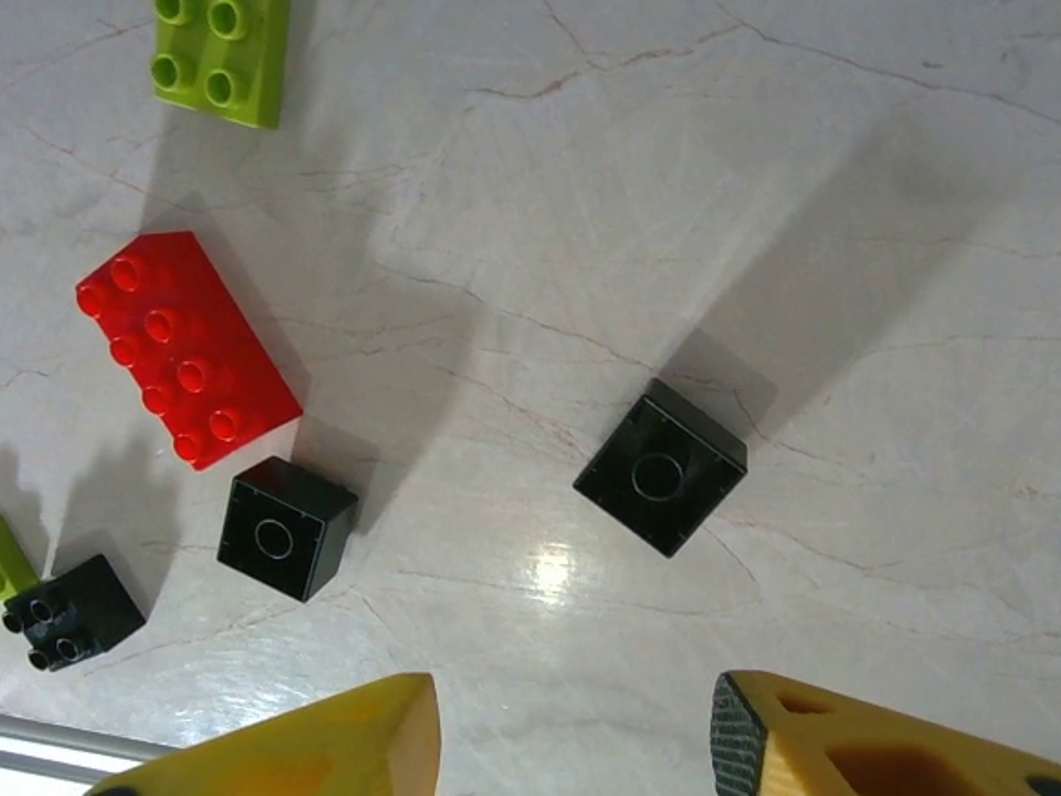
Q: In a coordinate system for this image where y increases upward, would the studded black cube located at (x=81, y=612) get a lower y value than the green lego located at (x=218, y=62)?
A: yes
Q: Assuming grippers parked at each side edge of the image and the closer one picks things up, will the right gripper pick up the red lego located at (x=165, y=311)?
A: no
